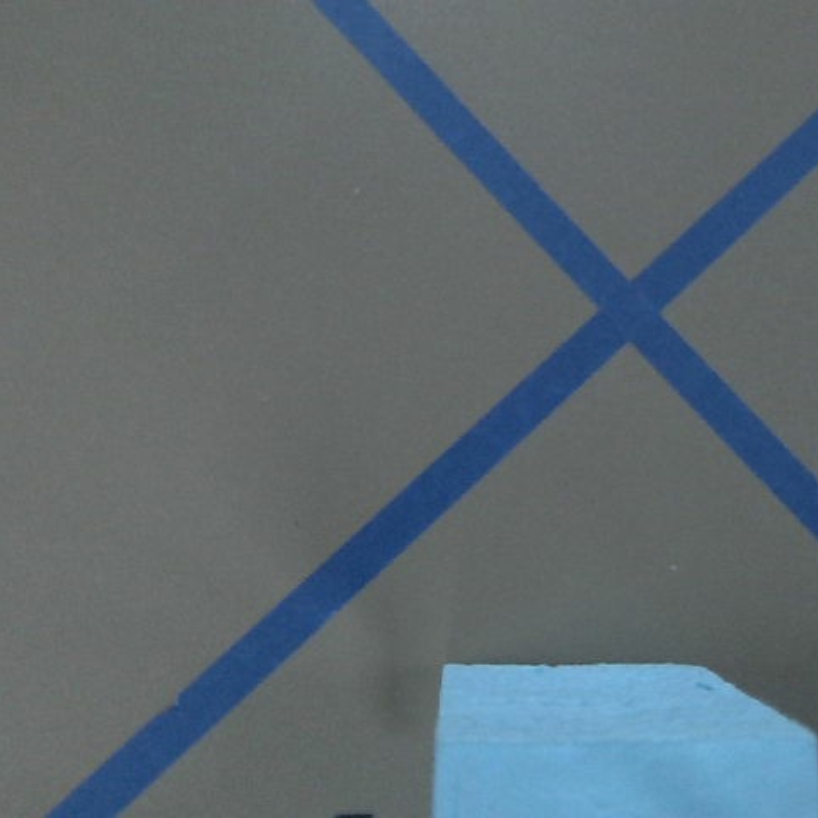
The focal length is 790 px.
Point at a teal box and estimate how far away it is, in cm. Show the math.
Location: (578, 740)
Opposite edges: (437, 741), (817, 741)
Apparent size = 817 − 437 = 380 px
True size ≈ 5.7 cm
Distance from the camera = focal length × true size ÷ apparent size = 790 × 5.7 ÷ 380 = 11.8 cm
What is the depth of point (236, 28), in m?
0.182
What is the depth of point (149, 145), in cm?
17.7
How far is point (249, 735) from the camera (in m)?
0.167
